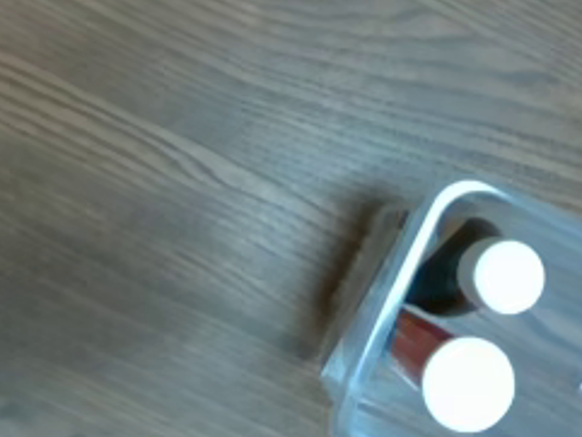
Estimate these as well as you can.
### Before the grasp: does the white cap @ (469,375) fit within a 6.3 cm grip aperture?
yes

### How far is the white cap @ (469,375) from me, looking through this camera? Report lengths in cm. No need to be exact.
approx. 28 cm

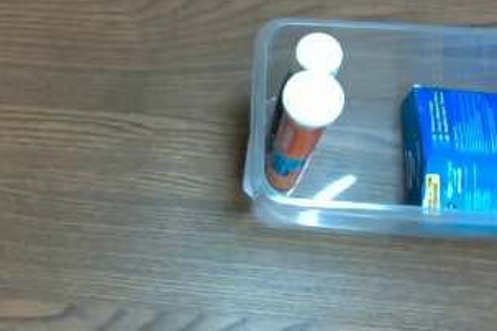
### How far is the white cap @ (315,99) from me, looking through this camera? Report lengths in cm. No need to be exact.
approx. 30 cm

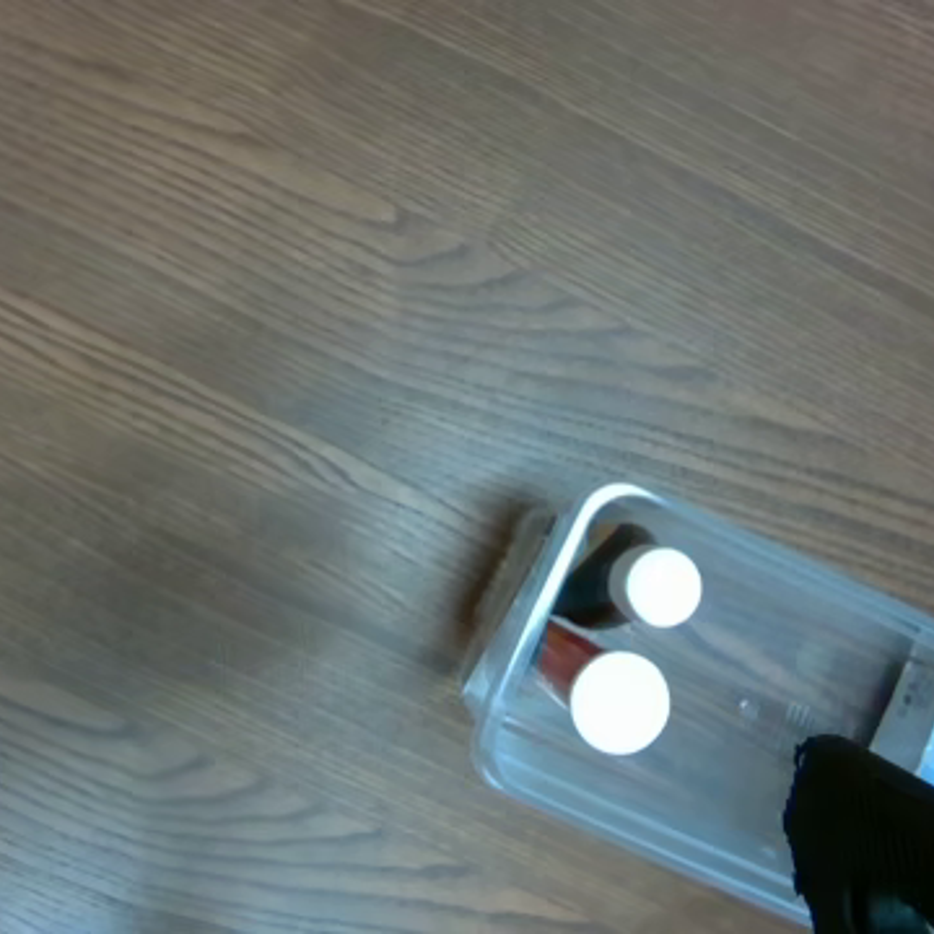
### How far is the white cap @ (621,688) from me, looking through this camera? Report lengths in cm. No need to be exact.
approx. 28 cm

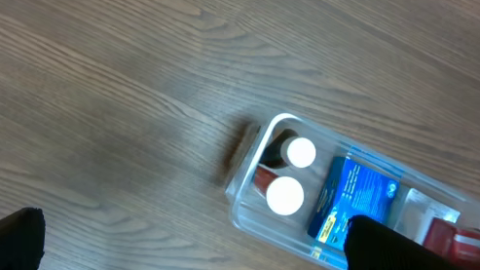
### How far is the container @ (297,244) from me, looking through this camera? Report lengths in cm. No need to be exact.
approx. 42 cm

